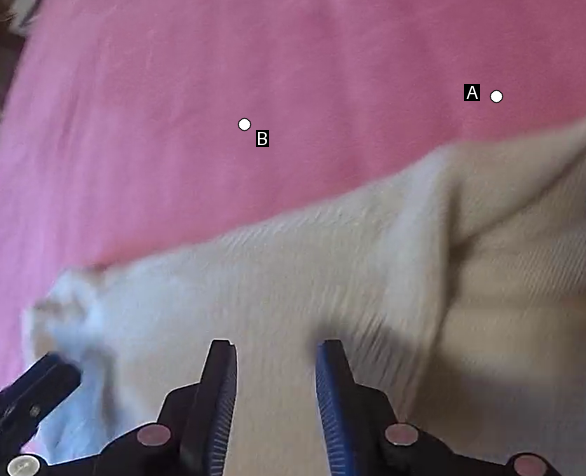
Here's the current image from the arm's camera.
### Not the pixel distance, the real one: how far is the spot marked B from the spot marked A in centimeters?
Just about 13.2cm.

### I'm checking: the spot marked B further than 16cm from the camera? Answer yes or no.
yes

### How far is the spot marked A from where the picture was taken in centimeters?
The camera is 14.4cm from the spot marked A.

